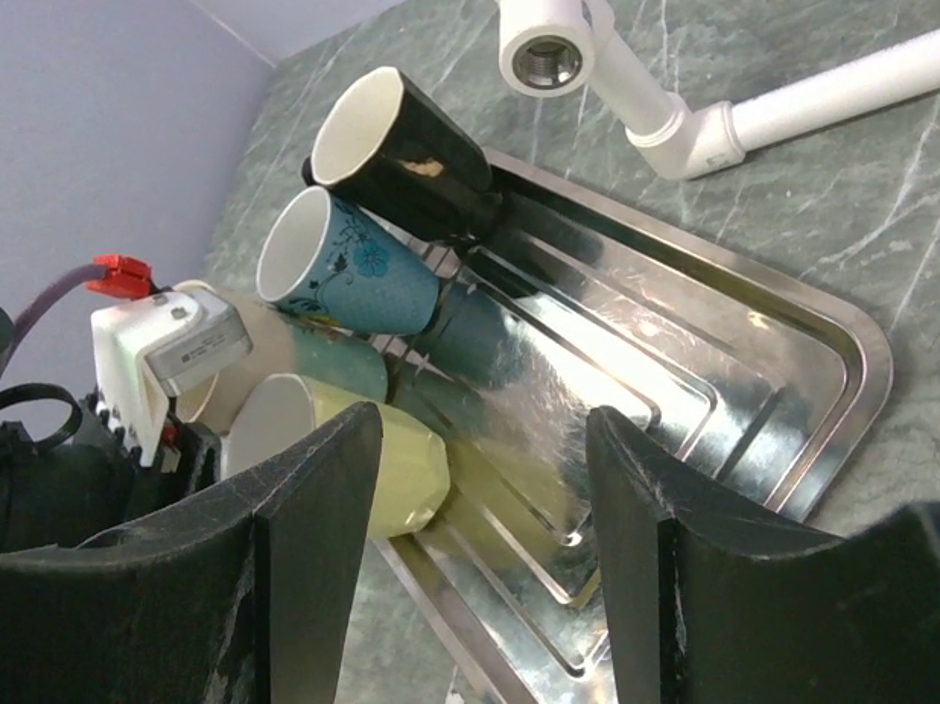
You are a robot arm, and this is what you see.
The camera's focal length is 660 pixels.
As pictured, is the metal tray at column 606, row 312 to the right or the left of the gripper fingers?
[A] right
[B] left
[A] right
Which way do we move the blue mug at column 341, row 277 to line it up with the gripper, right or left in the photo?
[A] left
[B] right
[B] right
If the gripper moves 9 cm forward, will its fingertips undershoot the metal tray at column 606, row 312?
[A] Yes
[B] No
[A] Yes
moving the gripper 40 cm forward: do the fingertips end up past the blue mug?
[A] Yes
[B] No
[A] Yes
